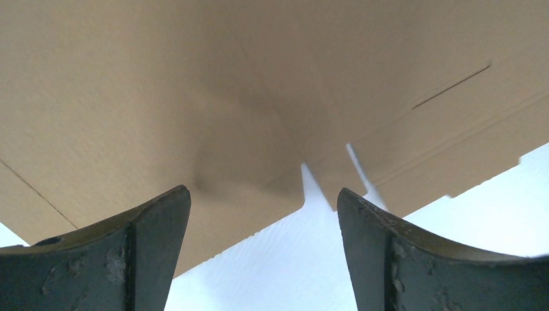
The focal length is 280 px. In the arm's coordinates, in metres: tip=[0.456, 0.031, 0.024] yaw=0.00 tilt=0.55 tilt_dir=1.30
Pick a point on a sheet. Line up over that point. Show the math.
Sheet: at (195, 85)
Where the gripper would land: (259, 178)
Gap right in the image ≈ -0.032 m
Gap up in the image ≈ 0.054 m
Image right, in the arm's axes = (cos(yaw), sin(yaw)) = (cos(0.00), sin(0.00)) = (1.000, 0.000)
Image up, in the arm's axes = (-sin(yaw), cos(yaw)) = (0.000, 1.000)
Move = gap right × image right + gap up × image up = -0.032 × (1.000, 0.000) + 0.054 × (0.000, 1.000) = (-0.032, 0.054) m
Target = tip + move = (0.456, 0.031) + (-0.032, 0.054) = (0.424, 0.085) m
Distance to move = √((-0.032)² + 0.054²) = 0.063 m
Lined up before the move (within 0.02 m)? 0.063 ≥ 0.02, so no
